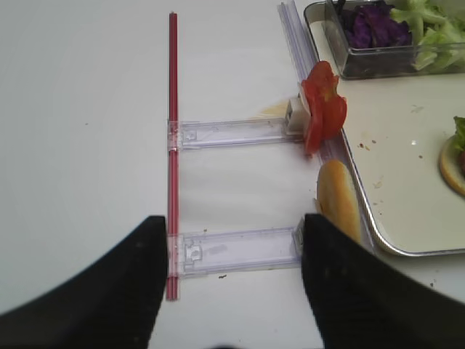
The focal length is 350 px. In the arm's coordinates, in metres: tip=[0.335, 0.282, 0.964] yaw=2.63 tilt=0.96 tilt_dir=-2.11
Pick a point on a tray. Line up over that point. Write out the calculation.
Tray: pixel (399, 123)
Spot straight below the gripper: (225, 331)
Gap right in the picture ≈ 0.201 m
Gap up in the picture ≈ 0.214 m
Picture right, in the arm's axes = (cos(yaw), sin(yaw)) = (cos(2.63), sin(2.63)) = (-0.872, 0.490)
Picture up, in the arm's axes = (-sin(yaw), cos(yaw)) = (-0.490, -0.872)
Move = gap right × picture right + gap up × picture up = 0.201 × (-0.872, 0.490) + 0.214 × (-0.490, -0.872) = (-0.280, -0.088) m
New position = tip + move = (0.335, 0.282) + (-0.280, -0.088) = (0.055, 0.194) m
Distance to move = √((-0.280)² + (-0.088)²) = 0.294 m
Lined up before moving (within 0.02 m)? 0.294 ≥ 0.02, so no
